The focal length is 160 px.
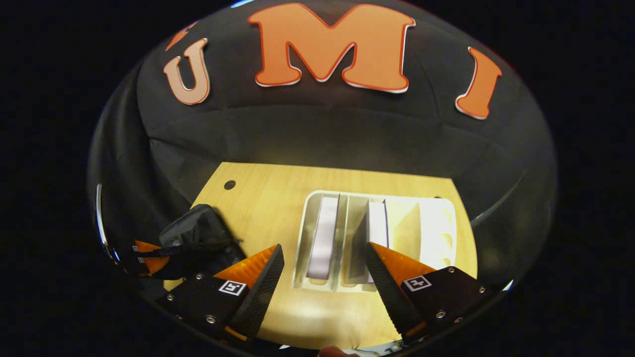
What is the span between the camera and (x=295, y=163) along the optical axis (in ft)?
2.035

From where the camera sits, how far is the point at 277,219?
467 mm

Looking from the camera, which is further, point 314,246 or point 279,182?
point 279,182

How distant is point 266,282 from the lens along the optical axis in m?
0.089

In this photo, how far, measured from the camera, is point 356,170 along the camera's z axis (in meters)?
0.603

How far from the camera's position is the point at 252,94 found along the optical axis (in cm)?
35.3

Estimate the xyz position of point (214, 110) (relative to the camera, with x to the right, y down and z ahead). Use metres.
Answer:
(-0.357, -0.278, 0.403)

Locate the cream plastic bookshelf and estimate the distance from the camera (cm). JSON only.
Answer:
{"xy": [436, 233], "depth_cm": 25.9}

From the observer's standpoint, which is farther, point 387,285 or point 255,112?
point 255,112

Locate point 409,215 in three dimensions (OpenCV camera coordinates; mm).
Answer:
(222, 91, 335)

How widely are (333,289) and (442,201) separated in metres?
0.358

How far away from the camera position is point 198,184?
0.683 meters

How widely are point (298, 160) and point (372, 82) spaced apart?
1.365 feet

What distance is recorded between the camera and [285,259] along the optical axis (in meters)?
0.377

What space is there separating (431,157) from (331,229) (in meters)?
0.482

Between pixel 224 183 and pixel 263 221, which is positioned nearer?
pixel 263 221

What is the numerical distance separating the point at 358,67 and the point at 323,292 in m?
0.601

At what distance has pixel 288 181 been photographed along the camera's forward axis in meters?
0.576
